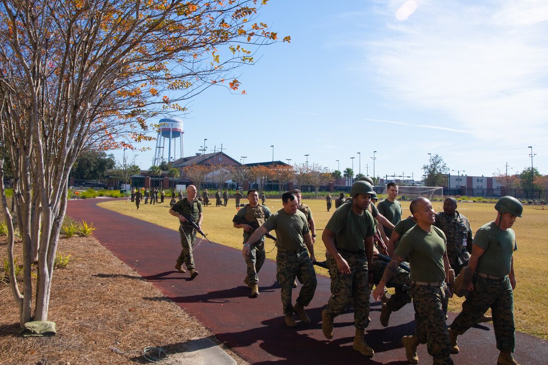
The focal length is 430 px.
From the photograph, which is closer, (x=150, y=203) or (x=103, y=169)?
(x=150, y=203)

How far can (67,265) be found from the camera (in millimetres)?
8606

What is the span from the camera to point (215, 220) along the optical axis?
2304 cm

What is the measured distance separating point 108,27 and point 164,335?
4374mm

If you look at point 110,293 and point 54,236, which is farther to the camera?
point 110,293

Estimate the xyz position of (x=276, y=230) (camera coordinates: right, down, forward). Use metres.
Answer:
(0.03, 0.67, 5.94)

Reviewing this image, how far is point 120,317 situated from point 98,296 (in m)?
1.14

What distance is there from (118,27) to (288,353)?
4.63 meters

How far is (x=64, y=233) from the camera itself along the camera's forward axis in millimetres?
13498

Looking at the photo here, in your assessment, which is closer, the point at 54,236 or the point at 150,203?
the point at 54,236

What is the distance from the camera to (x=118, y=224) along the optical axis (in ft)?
62.4

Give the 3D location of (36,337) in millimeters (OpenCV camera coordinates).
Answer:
(-2561, 1665, 4617)

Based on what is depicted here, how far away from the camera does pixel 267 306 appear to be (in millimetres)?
6451

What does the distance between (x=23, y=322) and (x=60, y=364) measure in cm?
101

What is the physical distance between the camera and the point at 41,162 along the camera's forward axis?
4.73m

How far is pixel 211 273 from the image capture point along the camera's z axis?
8.82 metres

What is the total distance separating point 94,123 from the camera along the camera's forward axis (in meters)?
9.08

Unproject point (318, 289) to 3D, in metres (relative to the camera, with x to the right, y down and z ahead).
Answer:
(0.78, 1.88, 7.50)

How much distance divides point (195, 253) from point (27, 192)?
6586mm

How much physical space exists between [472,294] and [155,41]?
504 centimetres

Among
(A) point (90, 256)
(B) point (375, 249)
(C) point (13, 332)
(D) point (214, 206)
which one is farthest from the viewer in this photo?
(D) point (214, 206)

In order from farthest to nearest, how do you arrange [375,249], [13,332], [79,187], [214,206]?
[79,187], [214,206], [375,249], [13,332]

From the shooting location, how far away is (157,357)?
4.43 metres
